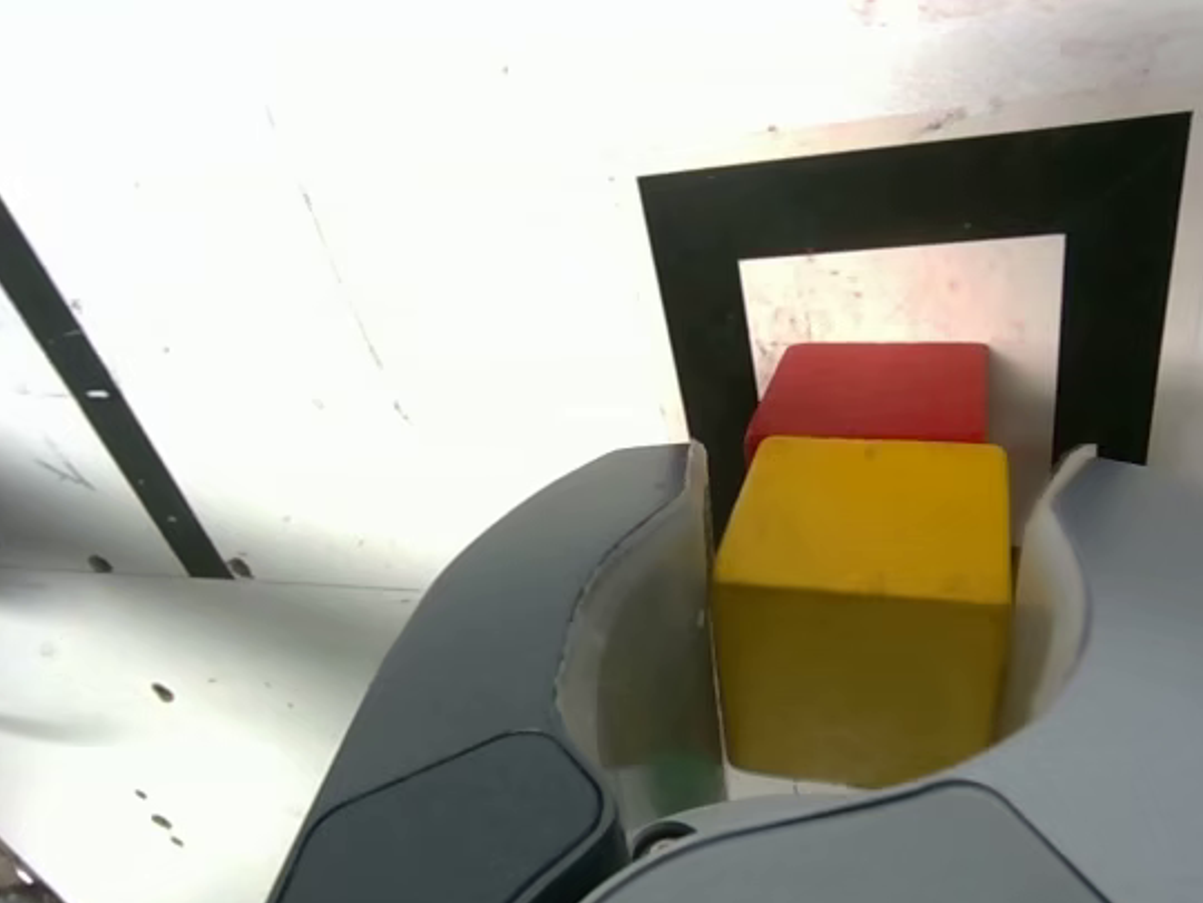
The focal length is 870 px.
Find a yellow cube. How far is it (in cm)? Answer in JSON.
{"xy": [865, 554], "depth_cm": 11.9}
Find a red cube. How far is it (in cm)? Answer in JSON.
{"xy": [829, 389], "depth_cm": 16.3}
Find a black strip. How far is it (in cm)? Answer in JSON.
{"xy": [27, 286], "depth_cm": 23.3}
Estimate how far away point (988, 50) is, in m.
0.14
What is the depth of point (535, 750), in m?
0.07
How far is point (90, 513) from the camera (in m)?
0.29
